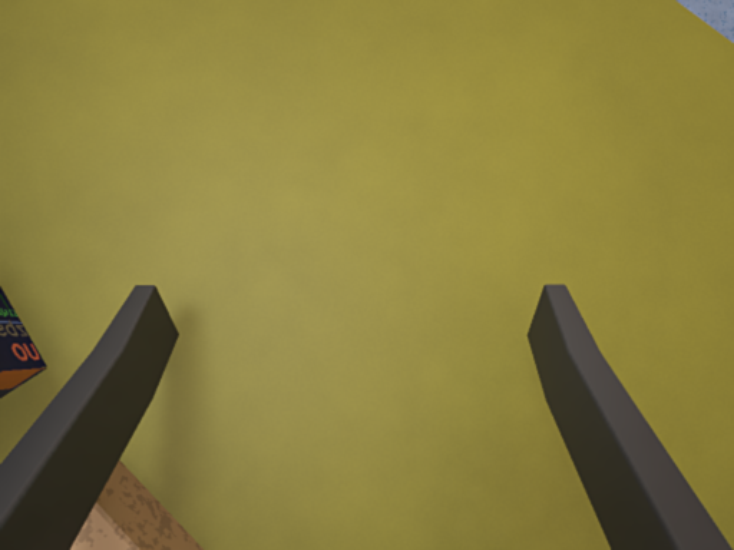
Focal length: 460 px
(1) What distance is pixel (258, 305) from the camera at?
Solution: 14.7 cm
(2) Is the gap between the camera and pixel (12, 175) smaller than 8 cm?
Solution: no
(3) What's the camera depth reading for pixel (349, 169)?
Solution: 15.4 cm
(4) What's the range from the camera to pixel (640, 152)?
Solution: 15.7 cm
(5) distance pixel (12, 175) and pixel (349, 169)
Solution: 11.0 cm
